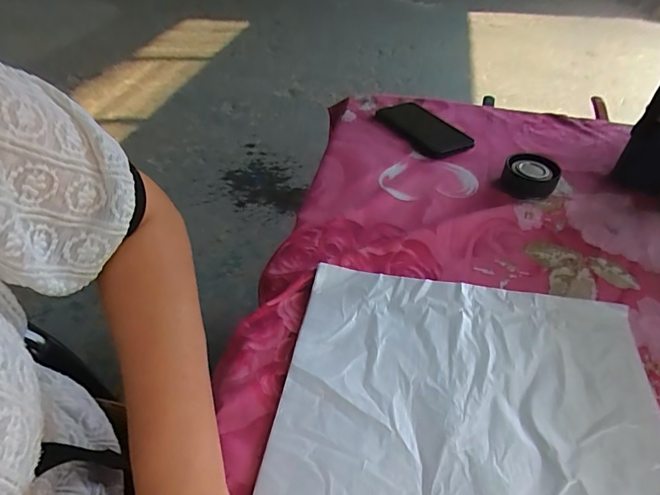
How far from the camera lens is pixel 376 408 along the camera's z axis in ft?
1.155

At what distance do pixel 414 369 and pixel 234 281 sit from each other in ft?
3.010

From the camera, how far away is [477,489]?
1.019 feet

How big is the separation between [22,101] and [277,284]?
0.889 feet

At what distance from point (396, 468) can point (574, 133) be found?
22.82 inches

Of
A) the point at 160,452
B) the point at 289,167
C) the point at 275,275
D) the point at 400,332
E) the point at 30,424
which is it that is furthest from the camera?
the point at 289,167

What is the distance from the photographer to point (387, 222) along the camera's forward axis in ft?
1.706

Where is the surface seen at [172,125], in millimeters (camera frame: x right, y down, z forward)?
(-608, -472, 1698)

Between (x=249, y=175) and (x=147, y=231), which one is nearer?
(x=147, y=231)

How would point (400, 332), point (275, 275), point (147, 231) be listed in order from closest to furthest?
1. point (147, 231)
2. point (400, 332)
3. point (275, 275)

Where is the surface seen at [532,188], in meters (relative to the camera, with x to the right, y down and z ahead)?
(0.252, -0.074, 0.545)

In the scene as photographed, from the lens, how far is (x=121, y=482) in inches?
15.32

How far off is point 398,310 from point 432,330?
0.037m

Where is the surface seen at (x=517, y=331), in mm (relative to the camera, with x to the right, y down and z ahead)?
(174, 78, 406)

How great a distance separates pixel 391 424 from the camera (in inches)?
13.57

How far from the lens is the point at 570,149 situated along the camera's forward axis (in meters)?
0.635

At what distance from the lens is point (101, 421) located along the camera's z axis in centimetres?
41.1

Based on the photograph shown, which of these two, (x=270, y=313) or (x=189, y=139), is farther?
(x=189, y=139)

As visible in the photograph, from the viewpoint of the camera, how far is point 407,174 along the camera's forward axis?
1.925ft

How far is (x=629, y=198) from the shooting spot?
21.85 inches

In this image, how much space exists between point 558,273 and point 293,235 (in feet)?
0.969

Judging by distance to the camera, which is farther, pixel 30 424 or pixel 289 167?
pixel 289 167

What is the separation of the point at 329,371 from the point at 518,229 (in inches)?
11.39
